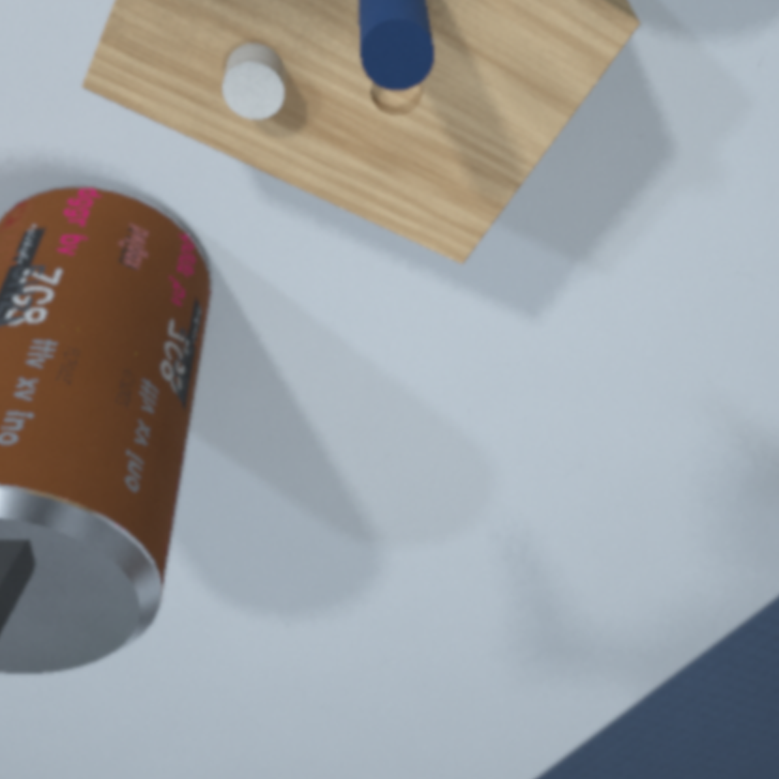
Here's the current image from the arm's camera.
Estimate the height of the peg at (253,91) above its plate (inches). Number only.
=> 0.3
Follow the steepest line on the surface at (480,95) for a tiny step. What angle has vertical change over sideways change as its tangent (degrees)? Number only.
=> 0
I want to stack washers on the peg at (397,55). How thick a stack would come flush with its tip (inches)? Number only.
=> 1.8
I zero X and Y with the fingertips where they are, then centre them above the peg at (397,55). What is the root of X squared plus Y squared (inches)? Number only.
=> 0.9
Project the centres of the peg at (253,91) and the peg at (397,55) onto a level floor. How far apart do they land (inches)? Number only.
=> 1.4
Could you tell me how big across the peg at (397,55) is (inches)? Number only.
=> 0.4
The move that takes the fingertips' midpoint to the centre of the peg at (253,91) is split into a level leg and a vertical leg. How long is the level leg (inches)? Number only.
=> 1.0
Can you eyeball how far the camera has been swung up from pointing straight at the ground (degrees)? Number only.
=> 43
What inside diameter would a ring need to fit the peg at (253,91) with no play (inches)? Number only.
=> 0.5
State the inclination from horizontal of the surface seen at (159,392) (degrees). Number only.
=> 90
